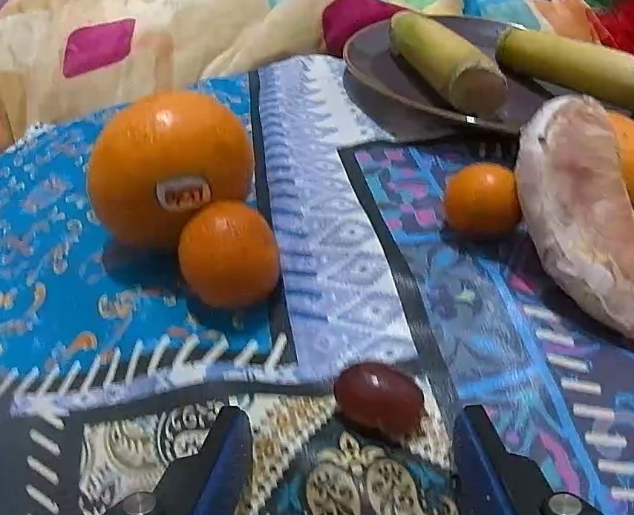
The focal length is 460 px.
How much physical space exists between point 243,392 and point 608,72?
0.254m

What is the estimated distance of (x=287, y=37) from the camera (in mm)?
424

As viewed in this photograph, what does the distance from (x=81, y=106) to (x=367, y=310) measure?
0.447 metres

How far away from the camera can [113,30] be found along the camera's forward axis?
46.0cm

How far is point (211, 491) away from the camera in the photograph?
0.082 meters

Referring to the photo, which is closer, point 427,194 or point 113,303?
point 113,303

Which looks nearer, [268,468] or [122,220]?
[268,468]

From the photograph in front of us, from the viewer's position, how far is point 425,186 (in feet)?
0.663

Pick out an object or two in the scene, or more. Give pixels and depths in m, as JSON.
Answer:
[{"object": "dark red date", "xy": [378, 401], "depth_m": 0.117}]

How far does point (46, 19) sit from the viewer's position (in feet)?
1.592

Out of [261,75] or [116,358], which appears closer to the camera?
[116,358]

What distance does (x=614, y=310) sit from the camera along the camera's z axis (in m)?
0.131

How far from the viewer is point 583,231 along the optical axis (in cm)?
13.8

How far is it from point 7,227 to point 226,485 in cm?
20.5

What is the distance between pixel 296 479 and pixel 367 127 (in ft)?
0.600

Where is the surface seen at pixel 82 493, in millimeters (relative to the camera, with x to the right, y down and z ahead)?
(-74, 70, 114)

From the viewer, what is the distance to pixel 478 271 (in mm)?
163

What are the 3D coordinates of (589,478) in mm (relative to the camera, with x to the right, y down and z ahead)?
(79, 64, 105)
